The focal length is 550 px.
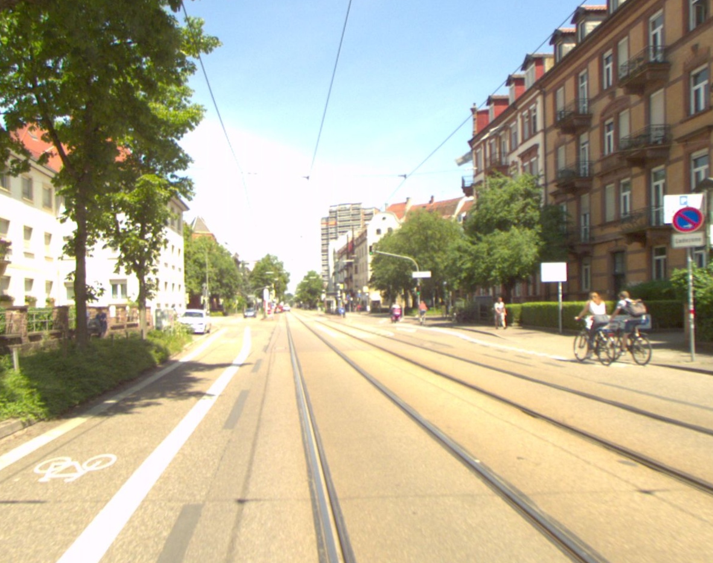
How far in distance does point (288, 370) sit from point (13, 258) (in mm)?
22645

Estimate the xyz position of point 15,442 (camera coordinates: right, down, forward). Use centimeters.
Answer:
(-452, 213, 661)

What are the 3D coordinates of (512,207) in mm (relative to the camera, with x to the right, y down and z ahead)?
(8676, -4166, 33641)

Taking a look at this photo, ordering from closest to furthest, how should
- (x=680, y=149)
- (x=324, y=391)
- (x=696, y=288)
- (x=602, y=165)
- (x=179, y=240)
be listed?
1. (x=324, y=391)
2. (x=696, y=288)
3. (x=680, y=149)
4. (x=602, y=165)
5. (x=179, y=240)

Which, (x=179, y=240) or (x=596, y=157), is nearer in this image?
(x=596, y=157)

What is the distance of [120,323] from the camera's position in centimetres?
2810

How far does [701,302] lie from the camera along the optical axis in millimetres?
16201

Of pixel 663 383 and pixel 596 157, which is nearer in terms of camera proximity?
pixel 663 383

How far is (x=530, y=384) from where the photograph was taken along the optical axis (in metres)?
10.5

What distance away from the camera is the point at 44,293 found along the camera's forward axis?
102 feet

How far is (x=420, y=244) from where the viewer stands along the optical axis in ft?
229

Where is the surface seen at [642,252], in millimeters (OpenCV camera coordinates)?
(13521, -1282, 28937)

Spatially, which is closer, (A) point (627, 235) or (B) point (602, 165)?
(A) point (627, 235)

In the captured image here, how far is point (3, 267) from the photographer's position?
25.2 metres

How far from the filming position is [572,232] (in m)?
35.3

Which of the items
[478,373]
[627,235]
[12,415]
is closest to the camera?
[12,415]

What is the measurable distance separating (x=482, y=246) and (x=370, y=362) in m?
19.6

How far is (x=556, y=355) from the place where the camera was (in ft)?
50.7

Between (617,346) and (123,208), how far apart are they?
14.1 metres

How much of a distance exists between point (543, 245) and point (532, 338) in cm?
1163

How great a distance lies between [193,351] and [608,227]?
23.3 m

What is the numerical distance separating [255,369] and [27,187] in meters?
24.1

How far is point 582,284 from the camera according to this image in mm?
34345
